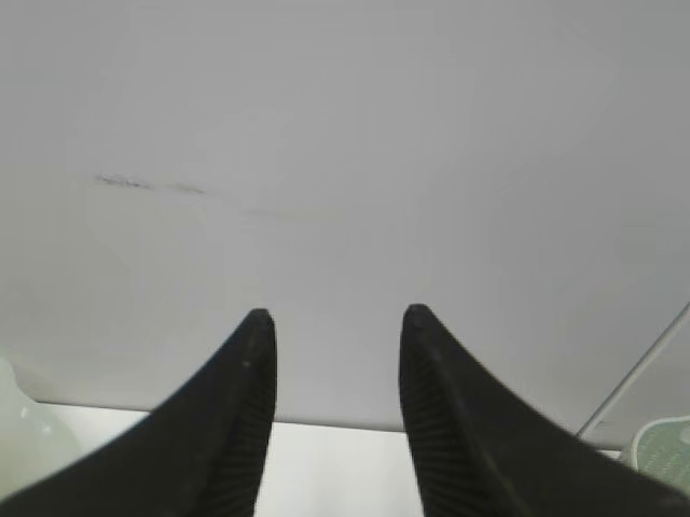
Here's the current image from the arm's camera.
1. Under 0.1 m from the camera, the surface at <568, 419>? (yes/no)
no
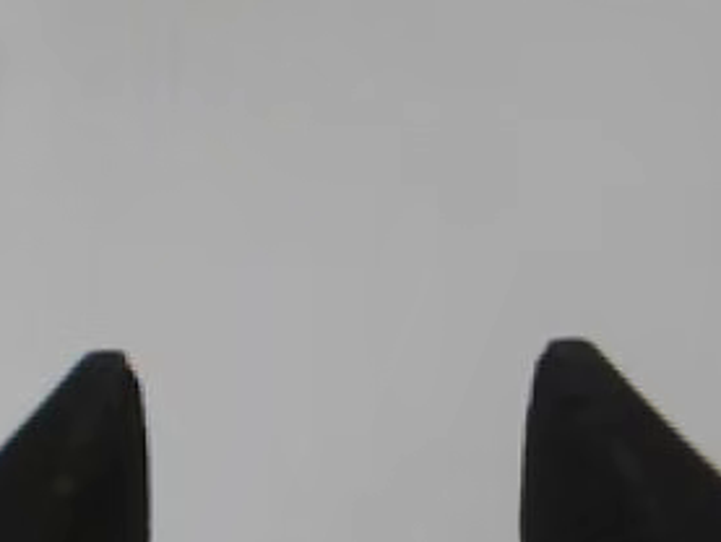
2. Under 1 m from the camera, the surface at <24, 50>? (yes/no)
yes
